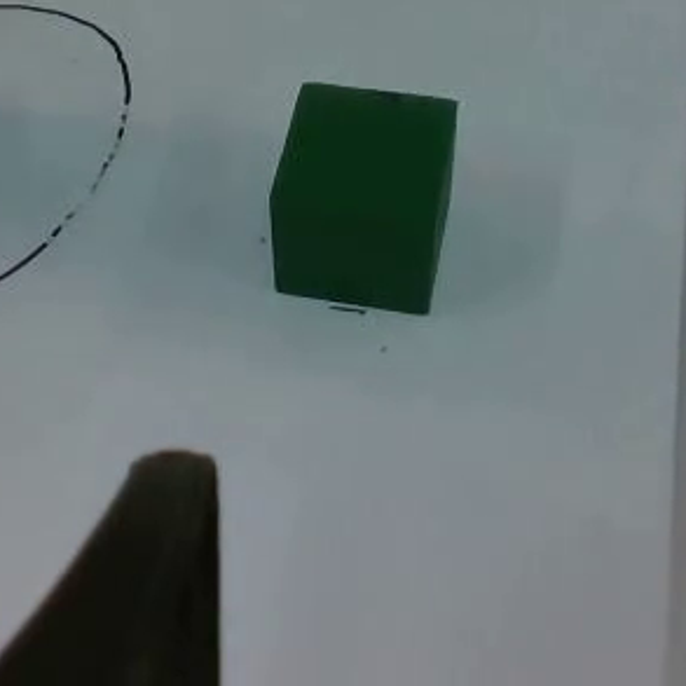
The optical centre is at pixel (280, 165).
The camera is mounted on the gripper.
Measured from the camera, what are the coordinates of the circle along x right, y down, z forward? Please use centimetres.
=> (-6.2, -2.7, 51.4)
